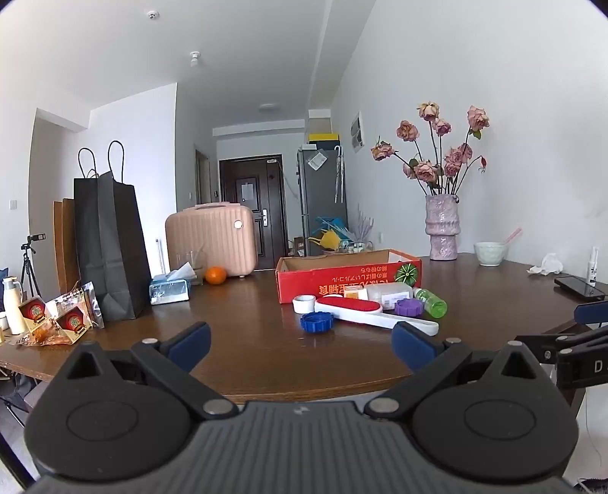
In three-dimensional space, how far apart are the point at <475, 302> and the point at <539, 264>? I'd say 44.4 centimeters.
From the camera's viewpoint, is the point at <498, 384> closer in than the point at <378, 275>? yes
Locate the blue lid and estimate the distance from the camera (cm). <316, 322>, 42.9 centimeters
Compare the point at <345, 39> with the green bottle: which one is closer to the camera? The green bottle is closest.
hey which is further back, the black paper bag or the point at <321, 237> It would be the point at <321, 237>.
